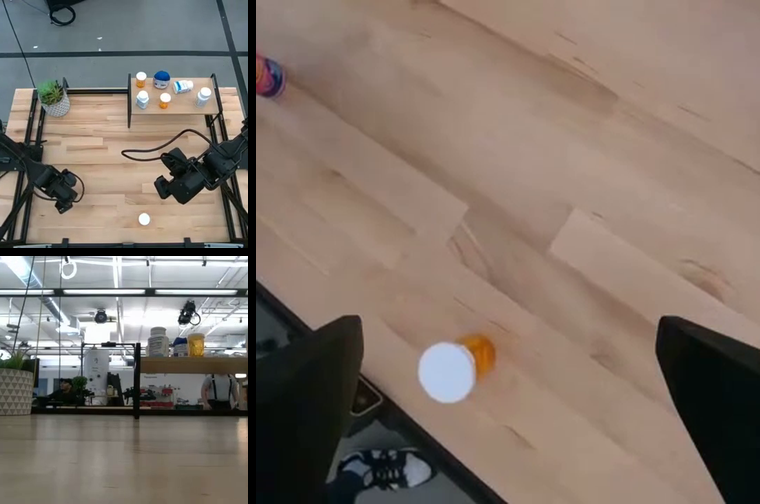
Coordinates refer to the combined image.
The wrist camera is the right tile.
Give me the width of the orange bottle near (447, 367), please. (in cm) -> 4.2 cm.
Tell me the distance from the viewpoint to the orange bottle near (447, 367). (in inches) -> 13.4 in.
